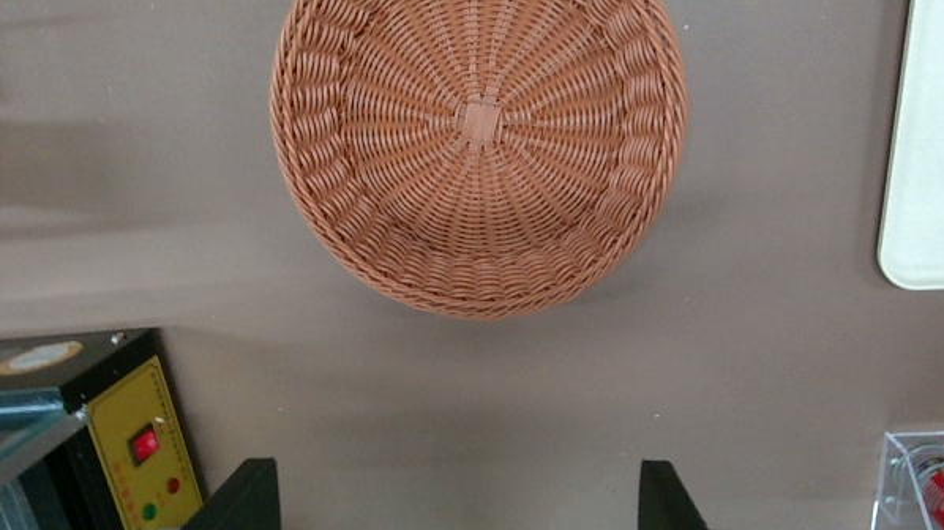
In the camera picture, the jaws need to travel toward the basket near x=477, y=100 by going up.
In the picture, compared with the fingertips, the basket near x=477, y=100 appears higher.
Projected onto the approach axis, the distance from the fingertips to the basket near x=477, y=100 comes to 33.2 cm.
